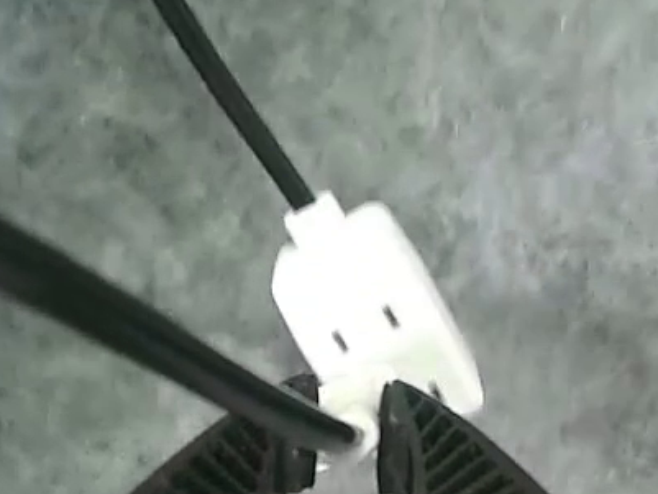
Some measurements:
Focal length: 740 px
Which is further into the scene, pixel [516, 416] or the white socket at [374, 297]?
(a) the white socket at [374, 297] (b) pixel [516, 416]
b
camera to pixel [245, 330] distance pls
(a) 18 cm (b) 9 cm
a
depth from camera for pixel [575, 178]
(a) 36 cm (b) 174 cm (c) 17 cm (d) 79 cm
c
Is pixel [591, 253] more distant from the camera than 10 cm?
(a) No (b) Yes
b
